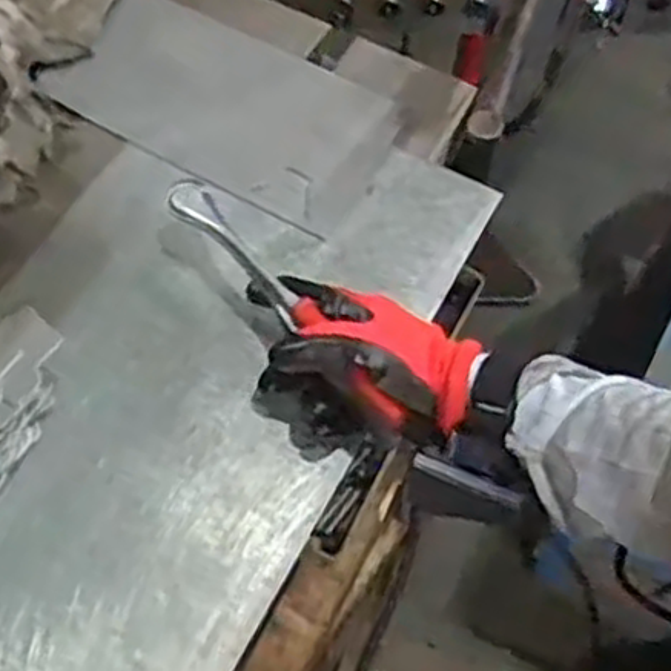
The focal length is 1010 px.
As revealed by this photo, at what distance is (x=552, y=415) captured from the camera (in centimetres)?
52.5

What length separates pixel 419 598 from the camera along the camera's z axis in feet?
5.328

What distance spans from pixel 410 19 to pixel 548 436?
913 millimetres

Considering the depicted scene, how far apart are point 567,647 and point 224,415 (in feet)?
3.821

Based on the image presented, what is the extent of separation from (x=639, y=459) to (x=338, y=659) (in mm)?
1045

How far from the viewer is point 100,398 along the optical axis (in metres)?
0.641

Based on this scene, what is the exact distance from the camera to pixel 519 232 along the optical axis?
6.257 feet

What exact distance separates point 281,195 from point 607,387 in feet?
0.952

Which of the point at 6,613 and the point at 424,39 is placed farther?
the point at 424,39

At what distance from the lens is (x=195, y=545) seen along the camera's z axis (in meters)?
0.603

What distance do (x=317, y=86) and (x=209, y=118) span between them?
0.303 ft

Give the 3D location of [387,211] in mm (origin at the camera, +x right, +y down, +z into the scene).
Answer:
(38, -90, 727)

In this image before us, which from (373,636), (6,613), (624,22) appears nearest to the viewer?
(6,613)

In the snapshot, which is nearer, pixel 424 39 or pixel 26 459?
pixel 26 459

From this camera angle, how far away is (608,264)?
1935 millimetres

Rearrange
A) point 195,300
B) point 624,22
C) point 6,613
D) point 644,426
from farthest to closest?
point 624,22, point 195,300, point 6,613, point 644,426

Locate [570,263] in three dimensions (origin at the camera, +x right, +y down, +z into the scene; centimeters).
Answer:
(44.1, -13.7, 190.1)

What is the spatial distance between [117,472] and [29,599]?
87 mm

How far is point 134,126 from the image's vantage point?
0.739 meters

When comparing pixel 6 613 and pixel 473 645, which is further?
pixel 473 645

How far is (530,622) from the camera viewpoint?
1640 mm

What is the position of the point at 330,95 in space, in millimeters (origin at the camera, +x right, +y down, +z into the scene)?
(-4, -185, 768)

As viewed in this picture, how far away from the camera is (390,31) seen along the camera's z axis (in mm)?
1326
